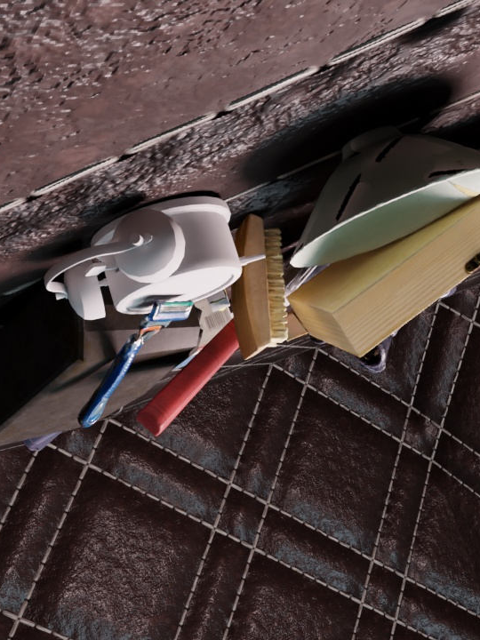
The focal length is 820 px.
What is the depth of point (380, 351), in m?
0.923
